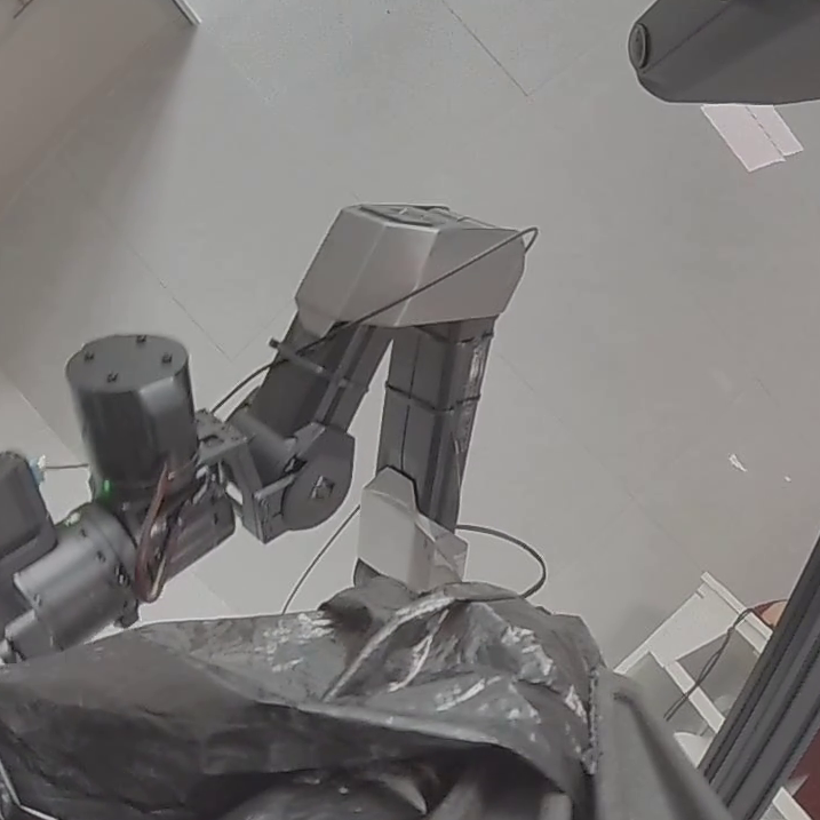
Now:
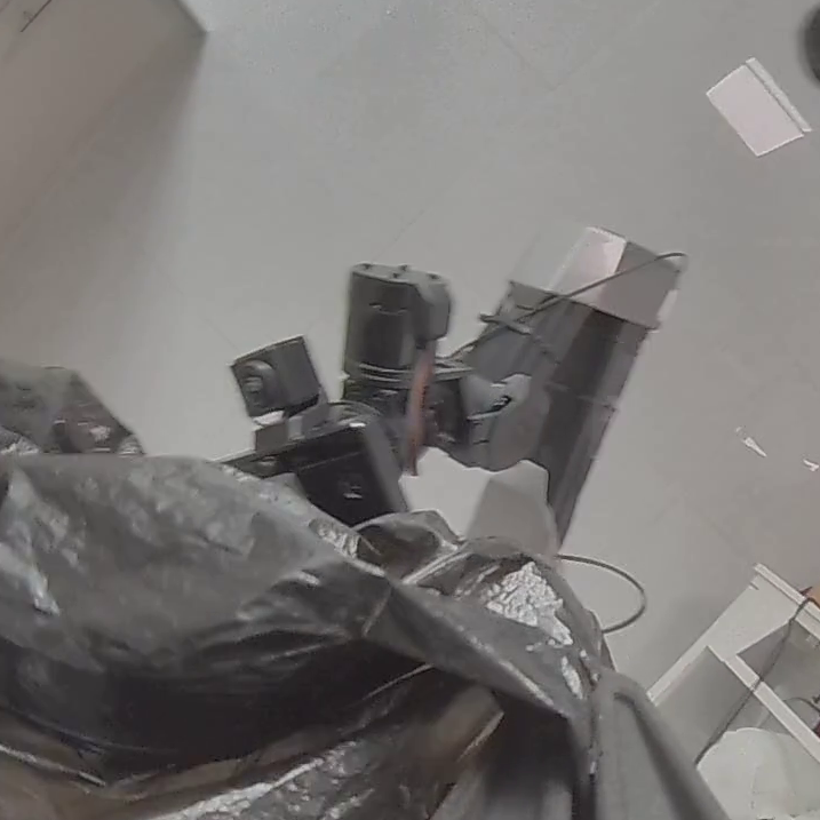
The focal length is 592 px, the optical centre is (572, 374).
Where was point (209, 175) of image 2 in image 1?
[192, 163]
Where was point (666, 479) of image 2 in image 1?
[620, 484]
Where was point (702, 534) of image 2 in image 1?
[655, 541]
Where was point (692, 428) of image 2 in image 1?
[649, 435]
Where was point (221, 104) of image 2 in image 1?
[207, 95]
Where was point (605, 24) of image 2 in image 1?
[584, 35]
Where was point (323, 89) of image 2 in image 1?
[305, 86]
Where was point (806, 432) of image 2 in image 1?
[765, 447]
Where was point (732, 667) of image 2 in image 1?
[671, 672]
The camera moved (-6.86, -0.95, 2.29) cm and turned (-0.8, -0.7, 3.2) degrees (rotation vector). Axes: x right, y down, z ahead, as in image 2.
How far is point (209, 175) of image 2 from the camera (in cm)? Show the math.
Same point in image 1: (192, 163)
Lens distortion: too large to triangulate
Depth by eye ≈ 98.4 cm
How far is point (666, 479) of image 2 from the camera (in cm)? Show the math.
Same point in image 1: (620, 484)
Lens distortion: small
Corrected for the turn = (620, 484) rotated by (0.8, 0.7, -3.2) degrees = (633, 473)
Parallax in x = 633 - 666 = -33 px
Pixels from centre = 633 - 572 = 61 px
Depth = (focal length · move right - pixels from centre · move ahead) / parallax = (592 · (-6.86) - 61 · 2.29) / (-33) = (-4061.12 - 139.69) / (-33) = -4200.81 / (-33) = 127.3 cm
